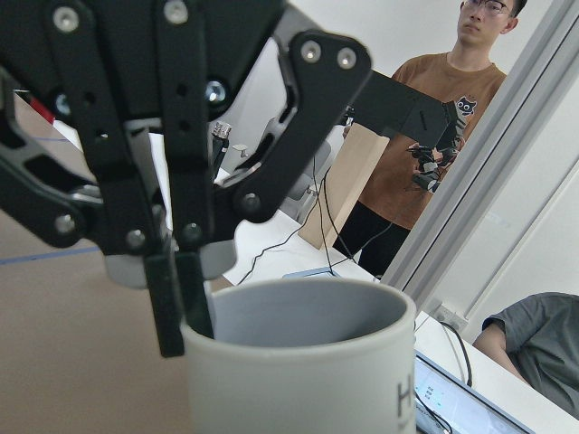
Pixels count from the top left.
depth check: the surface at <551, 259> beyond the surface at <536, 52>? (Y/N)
Y.

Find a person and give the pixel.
<399, 187>

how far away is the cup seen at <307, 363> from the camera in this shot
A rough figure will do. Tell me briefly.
12 centimetres or so.

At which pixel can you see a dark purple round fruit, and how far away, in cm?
I don't see a dark purple round fruit.

